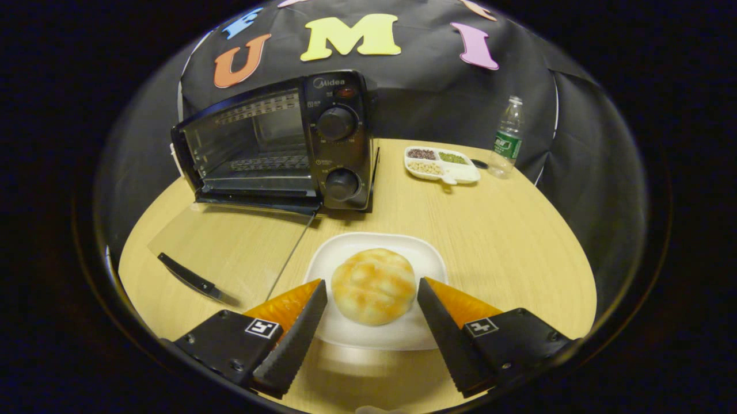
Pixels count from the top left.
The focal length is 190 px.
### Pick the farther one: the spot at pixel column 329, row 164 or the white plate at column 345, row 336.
spot at pixel column 329, row 164

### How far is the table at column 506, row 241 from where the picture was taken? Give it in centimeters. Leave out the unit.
21.3

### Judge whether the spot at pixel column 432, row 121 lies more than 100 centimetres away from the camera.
No.

